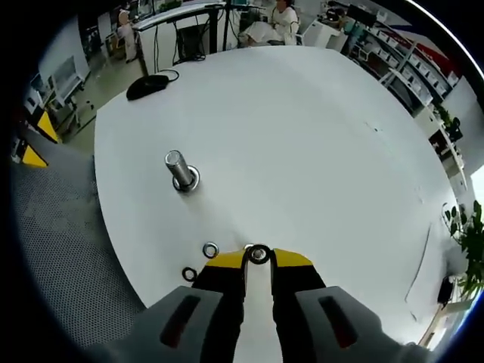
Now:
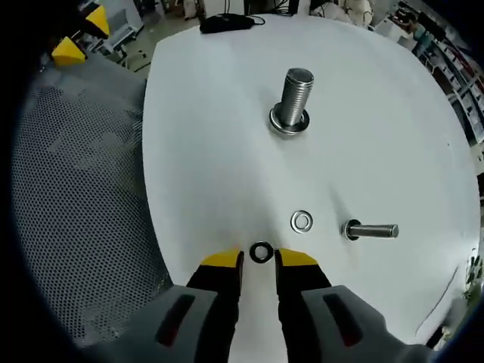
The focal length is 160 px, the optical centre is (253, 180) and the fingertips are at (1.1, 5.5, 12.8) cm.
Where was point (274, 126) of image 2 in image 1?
[176, 188]
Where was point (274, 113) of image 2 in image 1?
[175, 179]
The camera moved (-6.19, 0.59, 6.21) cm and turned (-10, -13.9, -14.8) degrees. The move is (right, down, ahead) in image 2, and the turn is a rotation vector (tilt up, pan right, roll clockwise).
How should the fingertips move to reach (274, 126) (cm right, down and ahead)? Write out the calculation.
Same point in image 1: (176, 188)
Lens distortion: too large to triangulate
Depth ≈ 13.5 cm
Right of the camera = (x - centre x) · depth / focal length = (274 - 253) · 13.5 / 160 = 1.8 cm
Down from the camera = (y - centre y) · depth / focal length = (126 - 180) · 13.5 / 160 = -4.6 cm
From the fingertips = (right, down, depth) - fingertips = (1.8, -4.6, 13.5) - (1.1, 5.5, 12.8) = (0.7, -10.1, 0.7) cm
Would closing now pinch that exact spot? no
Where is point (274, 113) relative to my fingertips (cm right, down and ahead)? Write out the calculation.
Same point in image 1: (175, 179)
Lens distortion: too large to triangulate
Depth ≈ 13.4 cm
Right of the camera ≈ 1.8 cm
Down from the camera ≈ -6.0 cm
From the fingertips = (right, down, depth) - fingertips = (1.8, -6.0, 13.4) - (1.1, 5.5, 12.8) = (0.7, -11.5, 0.6) cm
Would closing now pinch that exact spot? no
